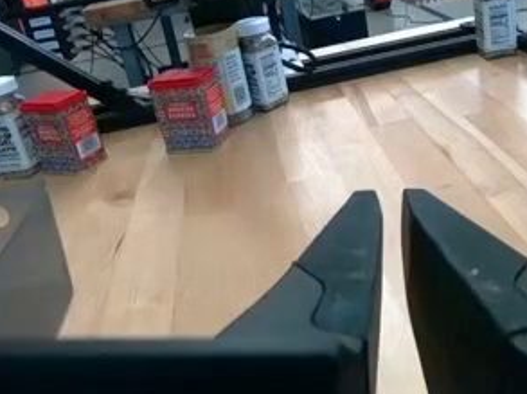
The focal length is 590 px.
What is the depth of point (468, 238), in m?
0.084
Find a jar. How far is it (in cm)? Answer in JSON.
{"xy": [6, 132], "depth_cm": 62.8}
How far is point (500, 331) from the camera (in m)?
0.062
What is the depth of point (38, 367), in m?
0.034
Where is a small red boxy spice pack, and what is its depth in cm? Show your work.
Location: (186, 89)
Opposite edges: (180, 69), (199, 147)
Size in the image = sqrt((199 - 180)^2 + (147 - 69)^2) = 80 px
True size: about 8.5 cm
Depth = focal length * true size / size in the image = 590 * 8.5 / 80 = 62.7 cm
